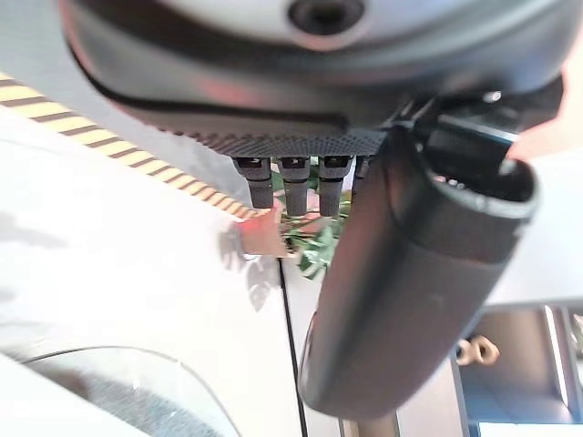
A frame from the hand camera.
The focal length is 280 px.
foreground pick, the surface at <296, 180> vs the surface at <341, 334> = surface at <341, 334>
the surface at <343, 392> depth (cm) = 9
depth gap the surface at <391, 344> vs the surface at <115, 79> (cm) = 2
